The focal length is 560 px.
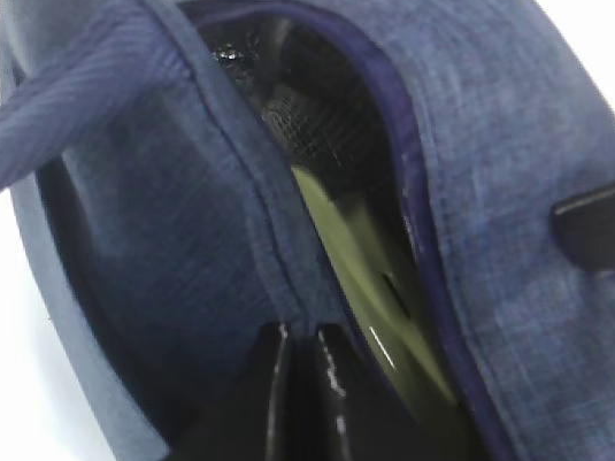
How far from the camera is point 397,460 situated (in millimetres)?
76

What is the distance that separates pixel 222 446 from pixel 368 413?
0.023 m

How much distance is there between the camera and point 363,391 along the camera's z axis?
0.092 metres

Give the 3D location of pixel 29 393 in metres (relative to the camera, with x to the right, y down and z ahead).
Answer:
(-0.092, 0.054, 0.189)

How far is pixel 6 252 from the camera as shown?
0.639 feet

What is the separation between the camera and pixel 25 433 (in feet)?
0.610

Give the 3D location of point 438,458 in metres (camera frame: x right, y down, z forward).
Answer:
(0.017, 0.030, 0.078)

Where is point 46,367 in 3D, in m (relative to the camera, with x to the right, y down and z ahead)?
(-0.089, 0.046, 0.192)

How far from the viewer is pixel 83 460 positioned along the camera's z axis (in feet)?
0.623

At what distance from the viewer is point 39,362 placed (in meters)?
0.192

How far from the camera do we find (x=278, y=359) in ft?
0.311

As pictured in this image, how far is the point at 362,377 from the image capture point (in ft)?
0.306

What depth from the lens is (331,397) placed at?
8.8 centimetres
